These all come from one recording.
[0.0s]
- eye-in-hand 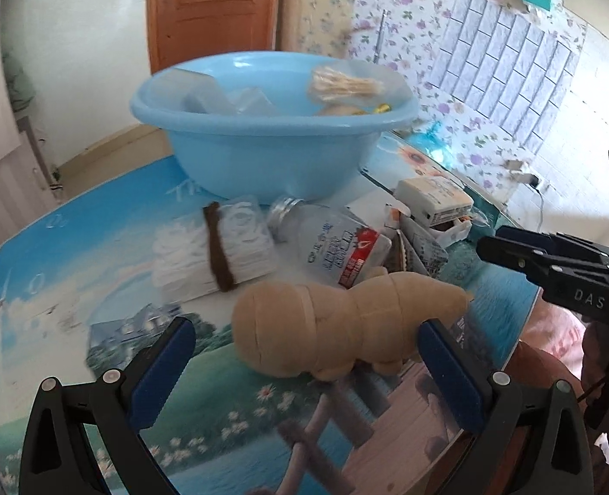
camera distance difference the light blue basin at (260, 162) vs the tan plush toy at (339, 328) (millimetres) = 47
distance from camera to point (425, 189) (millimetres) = 199
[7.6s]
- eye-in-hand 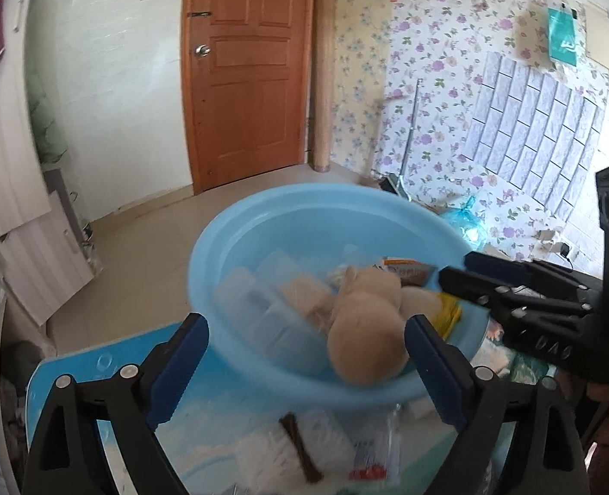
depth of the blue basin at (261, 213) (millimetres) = 273
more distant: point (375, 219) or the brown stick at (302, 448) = point (375, 219)
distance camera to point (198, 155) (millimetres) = 1436
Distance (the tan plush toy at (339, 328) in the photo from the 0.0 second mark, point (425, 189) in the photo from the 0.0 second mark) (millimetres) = 148
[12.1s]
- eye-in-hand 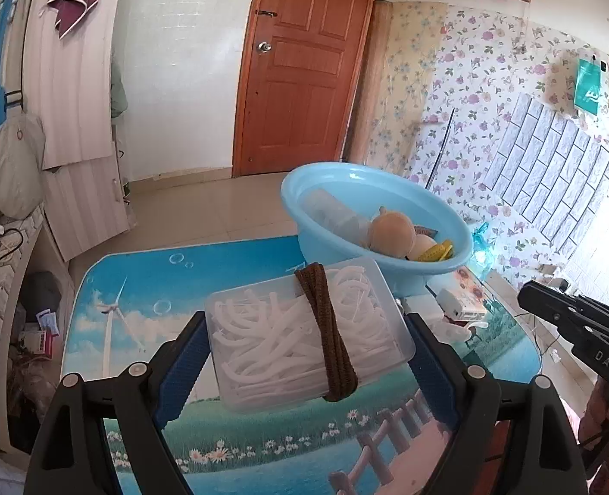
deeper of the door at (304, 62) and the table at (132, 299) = door
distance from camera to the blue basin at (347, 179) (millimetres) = 409
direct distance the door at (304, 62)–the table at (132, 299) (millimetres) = 1723
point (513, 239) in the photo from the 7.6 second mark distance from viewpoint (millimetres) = 1046
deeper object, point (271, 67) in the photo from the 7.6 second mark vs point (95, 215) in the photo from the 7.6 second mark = point (271, 67) in the photo from the 7.6 second mark
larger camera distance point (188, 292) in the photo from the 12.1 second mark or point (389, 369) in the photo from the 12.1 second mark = point (188, 292) in the photo from the 12.1 second mark
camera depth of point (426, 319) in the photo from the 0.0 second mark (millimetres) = 108
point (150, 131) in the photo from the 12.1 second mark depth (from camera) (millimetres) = 1228
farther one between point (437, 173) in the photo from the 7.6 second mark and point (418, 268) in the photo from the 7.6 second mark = point (437, 173) in the photo from the 7.6 second mark
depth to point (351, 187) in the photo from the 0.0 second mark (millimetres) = 246
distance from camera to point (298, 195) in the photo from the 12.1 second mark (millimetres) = 335
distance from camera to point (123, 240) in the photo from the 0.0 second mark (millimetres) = 180
